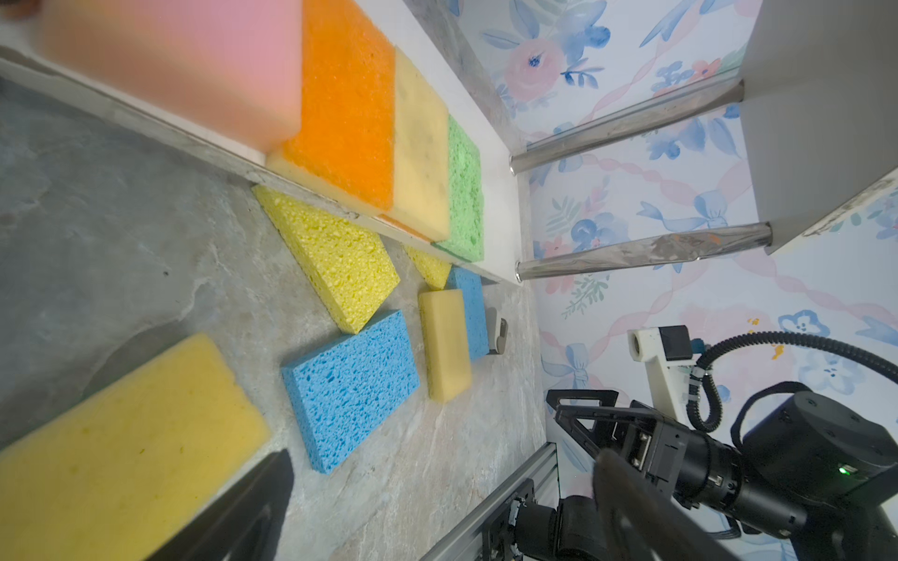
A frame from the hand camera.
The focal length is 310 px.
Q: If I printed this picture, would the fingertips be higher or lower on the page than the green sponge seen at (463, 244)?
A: lower
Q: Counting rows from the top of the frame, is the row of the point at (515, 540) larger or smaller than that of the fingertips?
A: larger
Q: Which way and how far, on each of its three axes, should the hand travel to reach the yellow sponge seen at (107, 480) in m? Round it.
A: left: 0.14 m, down: 0.04 m and forward: 0.02 m
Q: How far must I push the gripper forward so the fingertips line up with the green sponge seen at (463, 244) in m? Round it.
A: approx. 0.20 m
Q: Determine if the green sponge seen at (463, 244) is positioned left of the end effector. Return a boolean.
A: false
